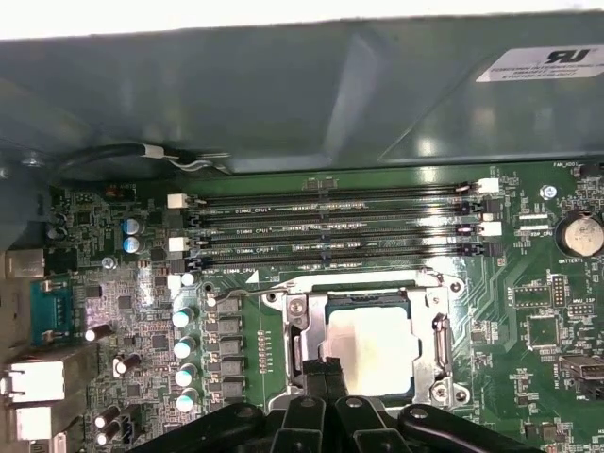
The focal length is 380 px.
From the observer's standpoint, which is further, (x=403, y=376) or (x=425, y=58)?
(x=403, y=376)

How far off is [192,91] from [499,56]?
73mm

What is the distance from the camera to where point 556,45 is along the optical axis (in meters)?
0.076

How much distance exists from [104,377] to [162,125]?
0.454 ft

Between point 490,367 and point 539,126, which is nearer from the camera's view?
point 539,126

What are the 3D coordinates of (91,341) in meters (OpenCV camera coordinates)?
(-0.105, 0.056, 0.187)

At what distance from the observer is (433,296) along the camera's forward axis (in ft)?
0.611

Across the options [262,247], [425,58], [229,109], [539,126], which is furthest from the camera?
[262,247]

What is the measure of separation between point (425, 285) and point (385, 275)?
0.021 m

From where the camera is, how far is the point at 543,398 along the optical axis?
0.191 meters

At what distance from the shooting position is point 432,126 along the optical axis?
0.131 metres

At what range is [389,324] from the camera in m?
0.183

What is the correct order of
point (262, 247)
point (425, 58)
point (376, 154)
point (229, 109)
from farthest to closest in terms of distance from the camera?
point (262, 247) > point (376, 154) > point (229, 109) > point (425, 58)

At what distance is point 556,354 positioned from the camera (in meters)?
0.192

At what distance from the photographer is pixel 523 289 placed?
193mm

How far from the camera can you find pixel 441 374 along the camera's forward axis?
0.610 ft

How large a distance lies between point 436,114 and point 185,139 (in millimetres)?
89

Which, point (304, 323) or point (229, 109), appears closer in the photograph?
point (229, 109)

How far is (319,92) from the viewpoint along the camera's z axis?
0.099 meters

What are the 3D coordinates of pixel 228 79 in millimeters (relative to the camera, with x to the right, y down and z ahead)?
(-17, -37, 91)

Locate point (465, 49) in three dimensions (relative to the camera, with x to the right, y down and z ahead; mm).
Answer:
(34, -37, 76)

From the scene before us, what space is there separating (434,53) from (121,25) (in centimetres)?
6.2

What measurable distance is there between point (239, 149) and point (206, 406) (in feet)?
0.424
